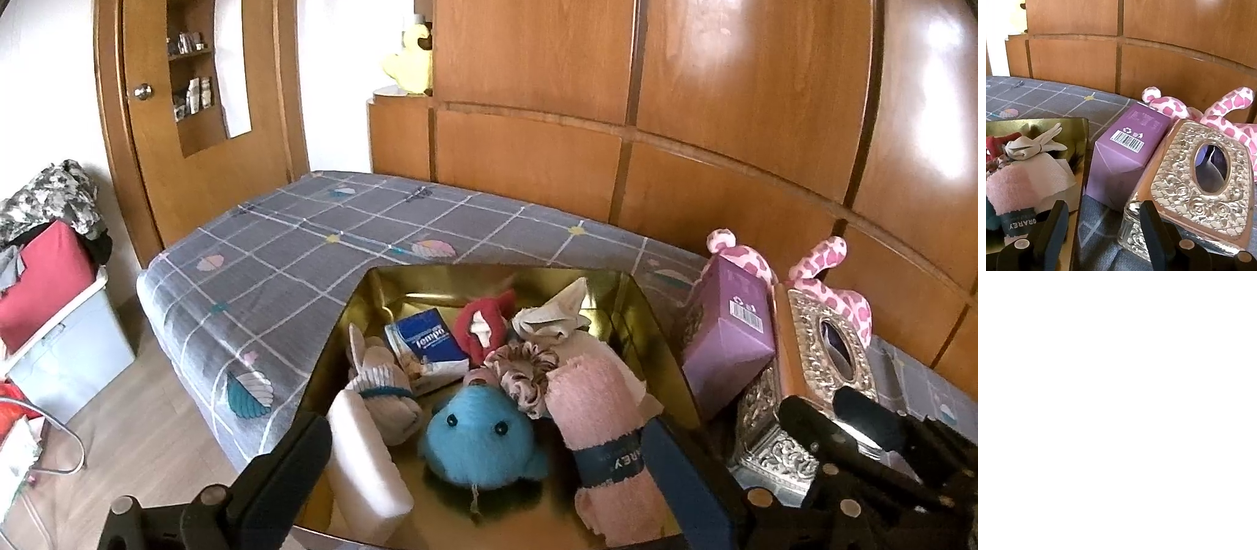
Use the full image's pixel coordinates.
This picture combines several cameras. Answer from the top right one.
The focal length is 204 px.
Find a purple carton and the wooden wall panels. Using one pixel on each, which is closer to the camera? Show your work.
Purple carton: pixel (1125, 158), depth ≈ 21.3 cm
Wooden wall panels: pixel (1191, 3), depth ≈ 35.1 cm
Depths: 21.3 < 35.1
Answer: purple carton
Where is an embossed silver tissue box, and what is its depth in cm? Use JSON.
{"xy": [1200, 184], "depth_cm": 17.2}
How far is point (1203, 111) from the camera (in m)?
0.49
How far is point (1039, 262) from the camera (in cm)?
6.8
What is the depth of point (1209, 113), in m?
0.30
